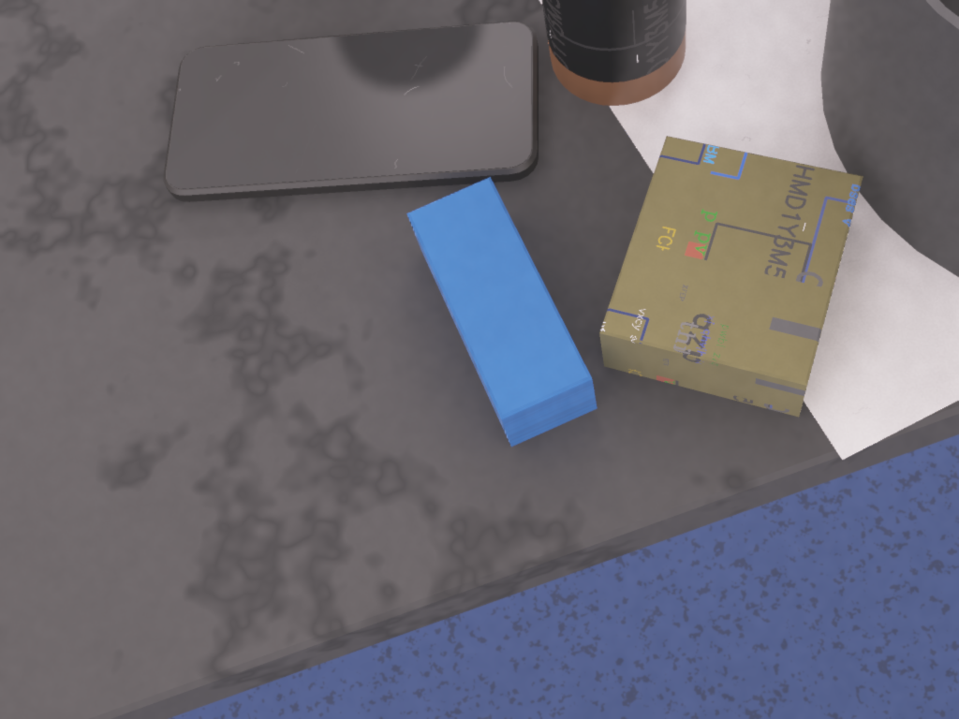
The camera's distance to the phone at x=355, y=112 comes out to 48 cm.
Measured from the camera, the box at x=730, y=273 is 40 cm away.
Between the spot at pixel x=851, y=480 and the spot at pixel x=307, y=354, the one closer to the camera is the spot at pixel x=307, y=354.
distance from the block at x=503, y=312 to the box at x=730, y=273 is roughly 8 cm
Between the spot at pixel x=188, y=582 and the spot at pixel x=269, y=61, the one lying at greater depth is the spot at pixel x=269, y=61.
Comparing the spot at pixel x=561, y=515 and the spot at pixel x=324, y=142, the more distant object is the spot at pixel x=324, y=142.
